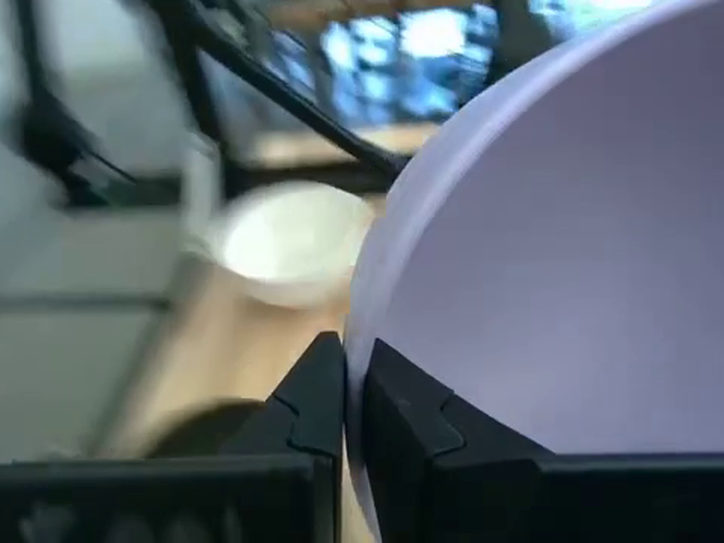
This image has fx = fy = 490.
- camera range to the point at x=315, y=365 (centimetres): 9
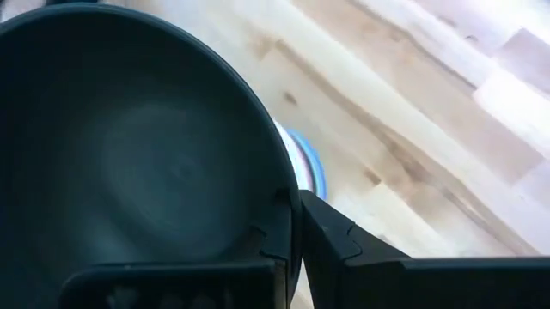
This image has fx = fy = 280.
- camera range to the point at x=480, y=160 (centimetres): 30
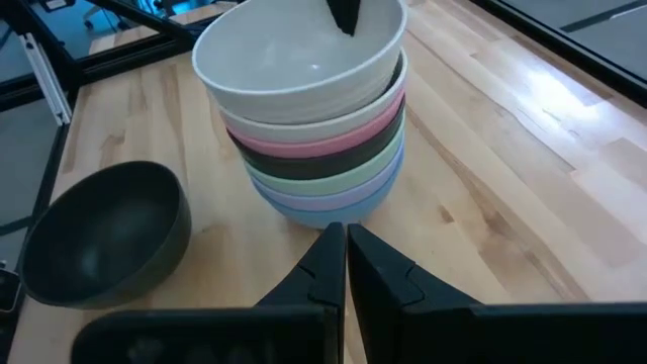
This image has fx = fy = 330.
- camera range to the point at x=160, y=141 (centimetres): 47
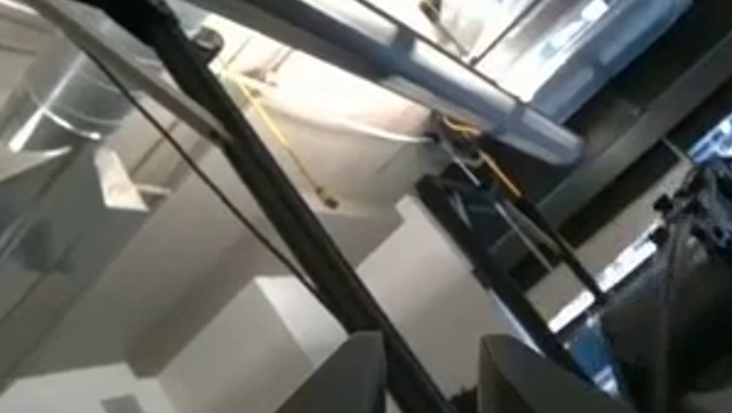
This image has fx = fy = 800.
- camera range to the point at x=276, y=102 (centimetres): 347
